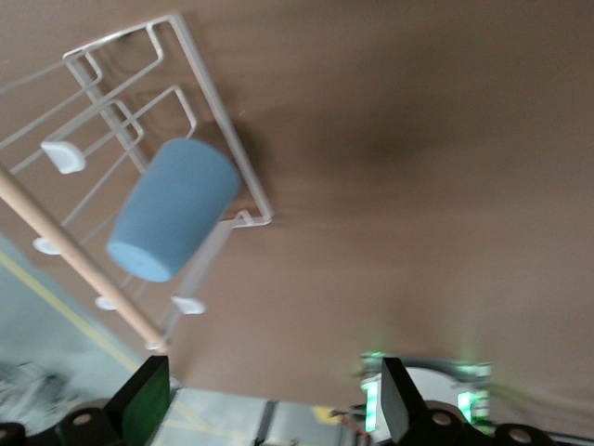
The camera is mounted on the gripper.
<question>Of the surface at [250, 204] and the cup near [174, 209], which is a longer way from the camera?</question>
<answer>surface at [250, 204]</answer>
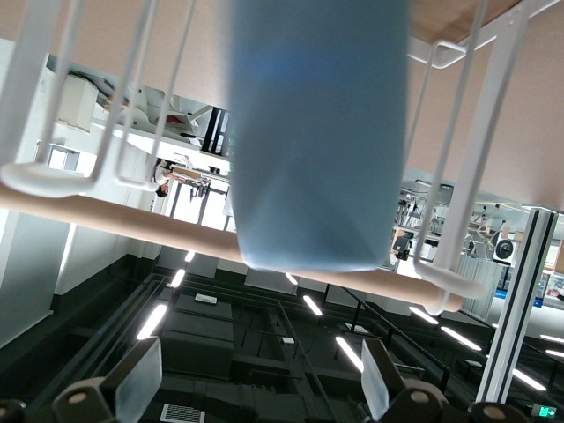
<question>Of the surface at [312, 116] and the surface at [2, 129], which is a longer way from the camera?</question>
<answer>surface at [2, 129]</answer>
